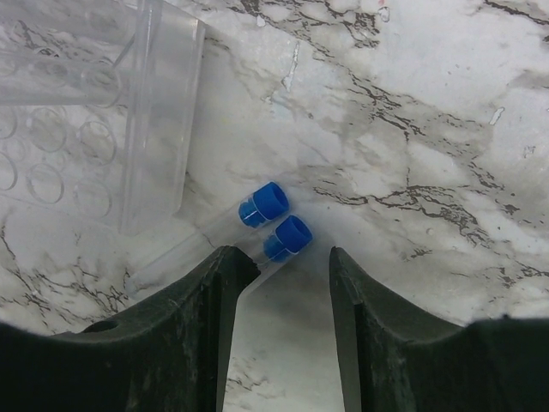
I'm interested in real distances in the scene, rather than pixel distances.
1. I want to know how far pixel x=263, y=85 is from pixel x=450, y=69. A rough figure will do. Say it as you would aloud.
Seven centimetres
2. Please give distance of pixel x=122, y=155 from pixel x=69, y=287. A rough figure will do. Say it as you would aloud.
Seven centimetres
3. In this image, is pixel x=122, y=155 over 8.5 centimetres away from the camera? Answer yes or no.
Yes
